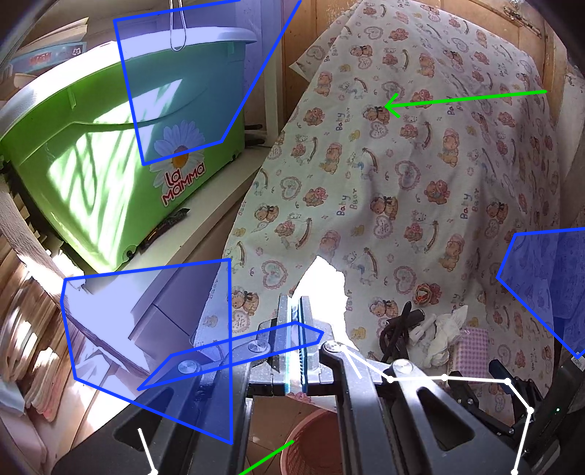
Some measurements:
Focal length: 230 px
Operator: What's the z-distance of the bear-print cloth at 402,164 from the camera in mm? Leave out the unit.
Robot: 234
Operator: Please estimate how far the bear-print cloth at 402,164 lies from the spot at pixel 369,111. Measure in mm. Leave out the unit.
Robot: 90
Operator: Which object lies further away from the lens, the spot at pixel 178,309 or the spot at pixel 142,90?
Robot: spot at pixel 178,309
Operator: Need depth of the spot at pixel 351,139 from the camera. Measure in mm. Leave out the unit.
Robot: 270
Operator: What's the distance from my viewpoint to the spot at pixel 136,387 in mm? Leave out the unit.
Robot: 234
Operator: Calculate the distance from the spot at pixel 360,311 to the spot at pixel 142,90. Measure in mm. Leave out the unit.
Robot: 362
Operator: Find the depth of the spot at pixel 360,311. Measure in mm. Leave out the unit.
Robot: 244
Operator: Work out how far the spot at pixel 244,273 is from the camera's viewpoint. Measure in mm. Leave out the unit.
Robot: 265
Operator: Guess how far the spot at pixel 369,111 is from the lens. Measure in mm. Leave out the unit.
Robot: 253
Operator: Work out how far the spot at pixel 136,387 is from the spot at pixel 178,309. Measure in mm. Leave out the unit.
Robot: 158
